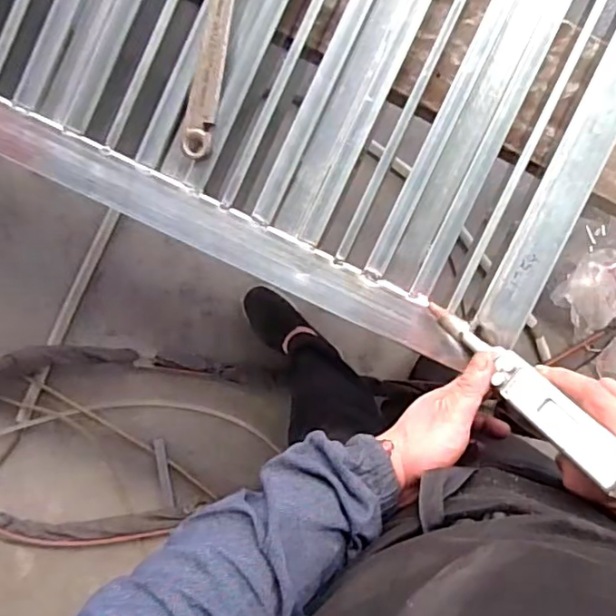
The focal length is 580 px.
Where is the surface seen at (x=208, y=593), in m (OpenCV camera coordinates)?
(-0.053, 0.162, 0.342)

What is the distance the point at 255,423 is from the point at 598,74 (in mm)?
1145

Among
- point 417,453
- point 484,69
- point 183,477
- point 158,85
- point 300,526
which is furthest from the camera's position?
point 183,477

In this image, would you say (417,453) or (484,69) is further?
(484,69)

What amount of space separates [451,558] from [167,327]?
3.918 feet

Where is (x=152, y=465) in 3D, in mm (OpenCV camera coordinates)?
(-363, 389, 1513)

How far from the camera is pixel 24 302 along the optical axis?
5.123ft

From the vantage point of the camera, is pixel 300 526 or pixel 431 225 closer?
pixel 300 526

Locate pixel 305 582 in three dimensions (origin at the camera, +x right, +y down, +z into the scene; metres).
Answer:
(0.001, 0.171, 0.365)

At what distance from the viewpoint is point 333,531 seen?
0.39 m

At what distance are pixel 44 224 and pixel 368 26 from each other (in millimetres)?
1133

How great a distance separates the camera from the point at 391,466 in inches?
16.63

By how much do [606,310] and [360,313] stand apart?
905 millimetres

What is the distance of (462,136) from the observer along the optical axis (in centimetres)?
55.6

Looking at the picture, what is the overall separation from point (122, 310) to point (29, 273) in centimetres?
25.8

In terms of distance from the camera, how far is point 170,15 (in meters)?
0.60

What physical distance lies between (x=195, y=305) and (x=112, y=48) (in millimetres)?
866

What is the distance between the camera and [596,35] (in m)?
0.57

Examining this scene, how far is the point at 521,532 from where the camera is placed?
0.33 meters

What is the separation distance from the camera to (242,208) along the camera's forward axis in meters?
0.61

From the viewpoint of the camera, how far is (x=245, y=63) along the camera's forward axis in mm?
585

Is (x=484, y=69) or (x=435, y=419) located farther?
(x=484, y=69)

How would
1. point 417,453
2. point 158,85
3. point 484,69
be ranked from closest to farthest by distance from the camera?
point 417,453, point 484,69, point 158,85
